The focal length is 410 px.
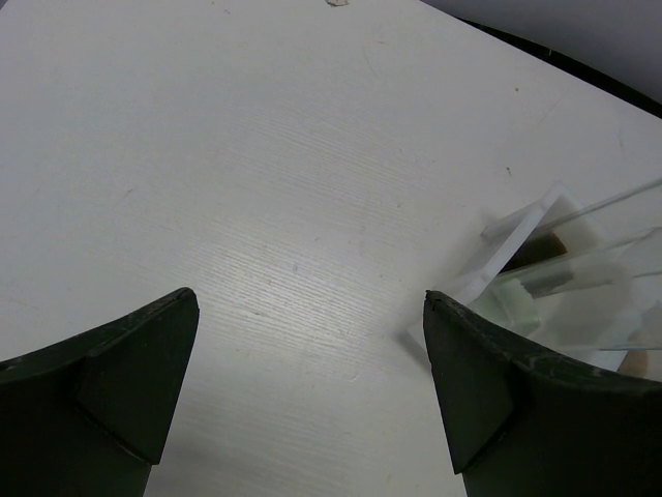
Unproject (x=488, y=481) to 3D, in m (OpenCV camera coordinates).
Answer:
(0.037, 0.051, 0.090)

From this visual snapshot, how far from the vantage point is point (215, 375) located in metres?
0.32

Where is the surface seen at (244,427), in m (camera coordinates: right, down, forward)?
(-0.061, 0.136, 0.315)

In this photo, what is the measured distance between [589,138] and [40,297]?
0.58 meters

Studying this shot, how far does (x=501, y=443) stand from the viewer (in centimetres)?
8.3

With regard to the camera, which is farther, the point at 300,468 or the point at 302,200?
the point at 302,200

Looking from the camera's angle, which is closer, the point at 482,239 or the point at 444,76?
the point at 482,239

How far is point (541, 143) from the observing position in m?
0.46

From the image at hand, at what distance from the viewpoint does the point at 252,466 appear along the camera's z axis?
0.31m

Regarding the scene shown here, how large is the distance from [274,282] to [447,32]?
14.06 inches

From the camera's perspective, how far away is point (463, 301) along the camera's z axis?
307 millimetres

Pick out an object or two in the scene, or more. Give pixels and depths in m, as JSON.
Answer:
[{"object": "table", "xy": [259, 155], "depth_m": 0.375}]

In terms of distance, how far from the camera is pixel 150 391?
4.33 inches

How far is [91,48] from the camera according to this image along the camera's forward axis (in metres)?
0.36

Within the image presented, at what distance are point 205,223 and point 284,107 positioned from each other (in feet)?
0.46

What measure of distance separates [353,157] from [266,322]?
17.9 centimetres

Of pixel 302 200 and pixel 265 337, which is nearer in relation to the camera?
pixel 265 337

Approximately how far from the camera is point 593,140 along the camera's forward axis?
0.48 m
